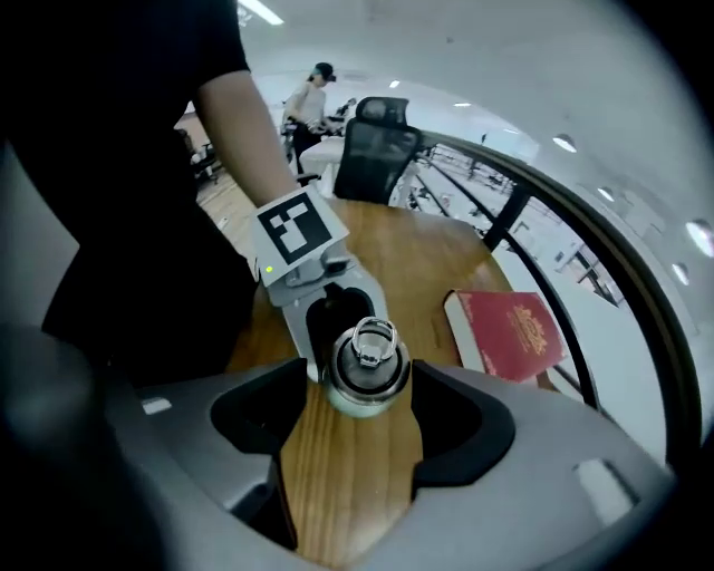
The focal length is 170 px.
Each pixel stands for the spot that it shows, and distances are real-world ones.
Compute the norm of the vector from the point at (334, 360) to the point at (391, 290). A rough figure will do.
22 centimetres

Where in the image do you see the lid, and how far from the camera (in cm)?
(366, 357), 10 centimetres

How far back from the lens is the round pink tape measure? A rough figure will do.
I don't see a round pink tape measure.

